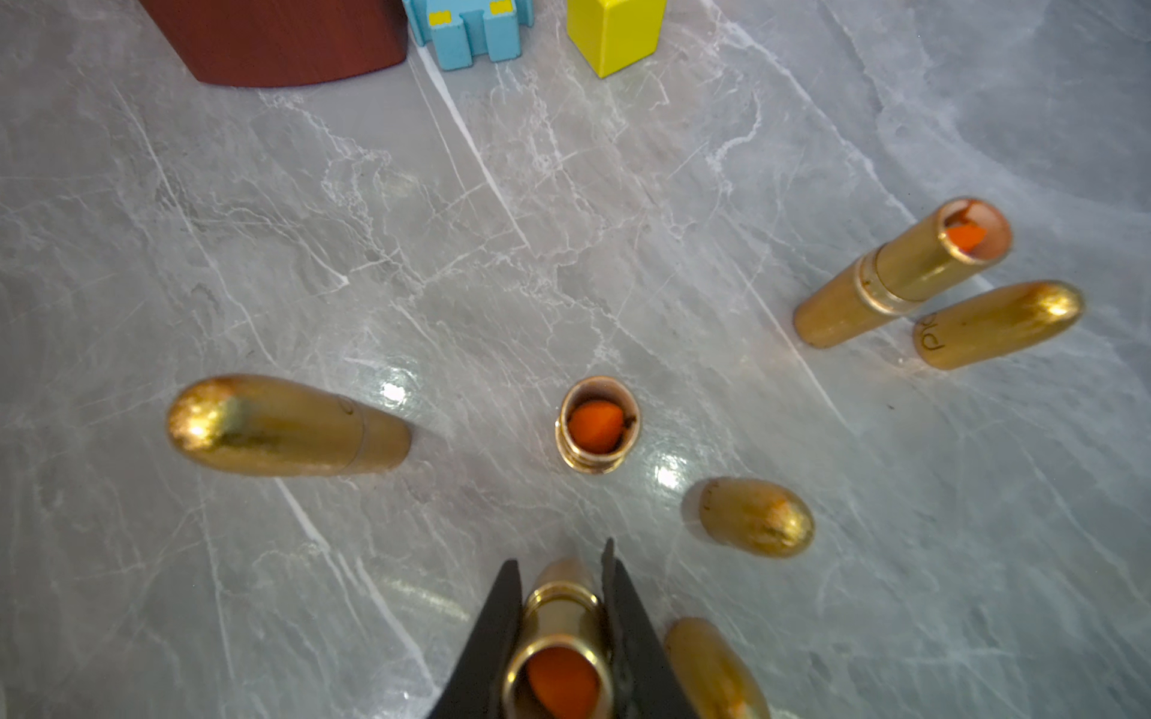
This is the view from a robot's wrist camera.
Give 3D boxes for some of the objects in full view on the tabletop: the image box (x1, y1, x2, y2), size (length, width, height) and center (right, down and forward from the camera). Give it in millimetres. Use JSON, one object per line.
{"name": "gold lipstick cap", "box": [168, 374, 410, 476], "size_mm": [16, 16, 72], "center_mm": [-60, 19, 100]}
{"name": "gold lipstick cap", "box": [699, 478, 815, 558], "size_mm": [17, 16, 38], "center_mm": [46, 40, 114]}

